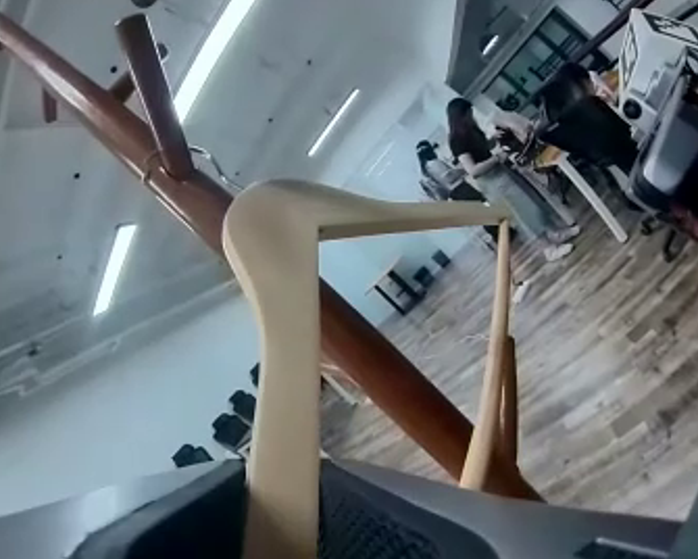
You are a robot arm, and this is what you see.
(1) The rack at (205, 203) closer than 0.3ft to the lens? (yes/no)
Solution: No
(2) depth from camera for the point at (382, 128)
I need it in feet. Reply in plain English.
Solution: Depth: 16.6ft.
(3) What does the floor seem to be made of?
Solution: It seems to be made of wood or wood-look planks.
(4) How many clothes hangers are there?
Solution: There is one clothes hanger.
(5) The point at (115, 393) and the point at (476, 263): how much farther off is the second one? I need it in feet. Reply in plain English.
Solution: 4.5ft more distance.
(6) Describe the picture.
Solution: A tilted view shows a light wooden hanger by a reddish-brown coat stand, with people around a table in a room behind it.
